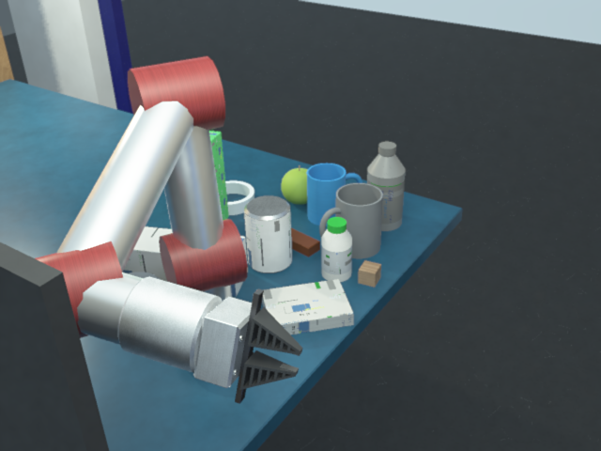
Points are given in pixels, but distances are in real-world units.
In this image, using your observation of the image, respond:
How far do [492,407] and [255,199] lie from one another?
1276 millimetres

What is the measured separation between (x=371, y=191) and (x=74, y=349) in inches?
28.19

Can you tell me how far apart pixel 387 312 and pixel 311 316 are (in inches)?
57.98

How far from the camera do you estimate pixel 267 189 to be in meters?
1.360

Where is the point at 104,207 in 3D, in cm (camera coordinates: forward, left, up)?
(68.3, 19.7, 1.8)

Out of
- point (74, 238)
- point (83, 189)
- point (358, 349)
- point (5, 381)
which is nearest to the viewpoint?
point (5, 381)

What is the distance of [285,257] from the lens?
1.109 meters

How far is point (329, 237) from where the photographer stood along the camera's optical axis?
41.76 inches

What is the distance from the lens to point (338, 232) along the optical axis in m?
1.054

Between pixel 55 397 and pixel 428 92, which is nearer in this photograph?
pixel 55 397

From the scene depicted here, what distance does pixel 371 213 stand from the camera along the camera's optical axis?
1.105 metres

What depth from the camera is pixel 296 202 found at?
1.283 meters

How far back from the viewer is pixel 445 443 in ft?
6.316

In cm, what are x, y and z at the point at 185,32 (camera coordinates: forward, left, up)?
(543.5, 92.3, 154.8)

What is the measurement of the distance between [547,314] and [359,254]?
4.888 ft

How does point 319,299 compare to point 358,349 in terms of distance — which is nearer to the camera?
point 319,299

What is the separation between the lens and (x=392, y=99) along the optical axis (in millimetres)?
4128
